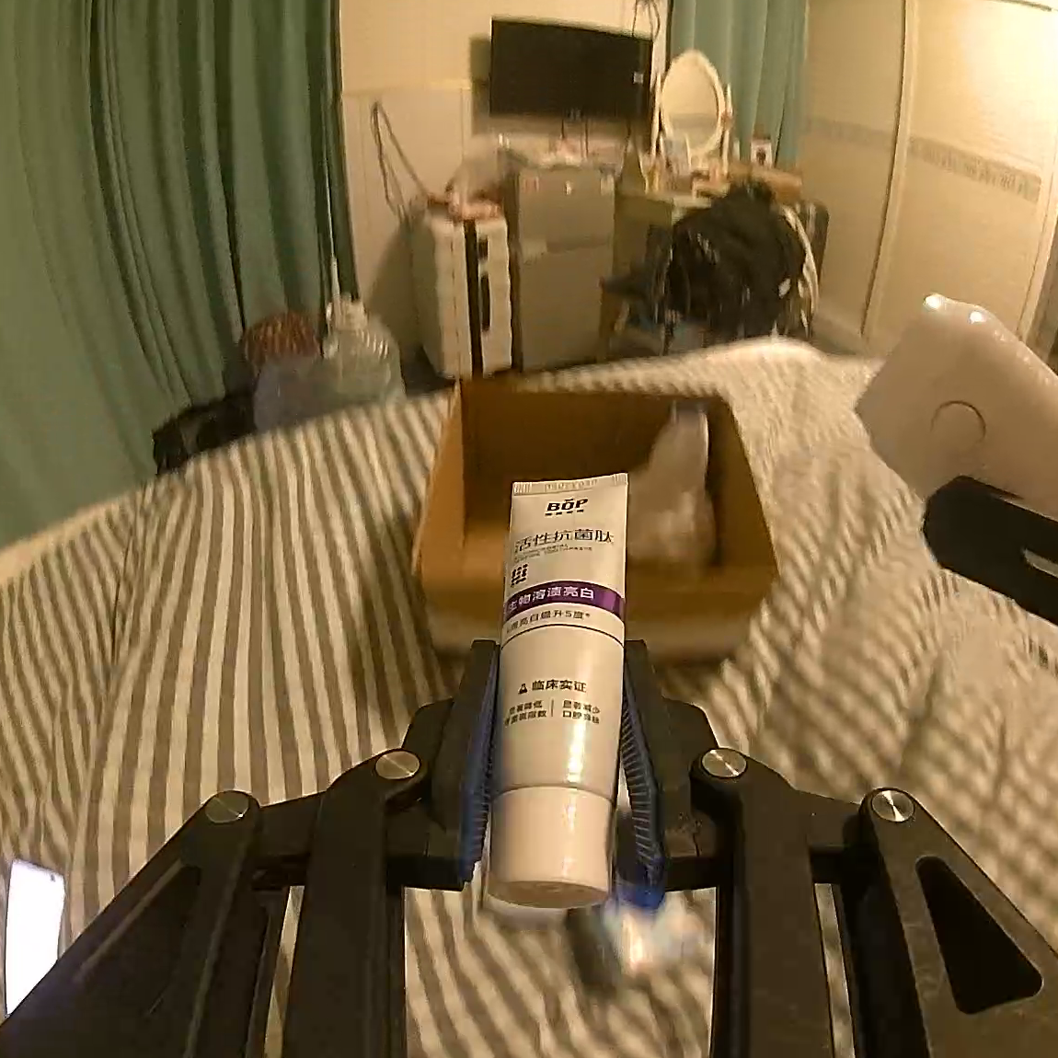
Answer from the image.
how far and which way, in camera directions (left/right, up/down, forward/back), is the open cardboard box at (484, 474) from the white toothpaste tube at (564, 638)? Give it in cm. Positive means right and down and forward.
[-6.0, -5.4, 35.0]
Can you tell me if the white toothpaste tube is narrow enough for a gripper that opens to 4 cm? (yes/no)
yes
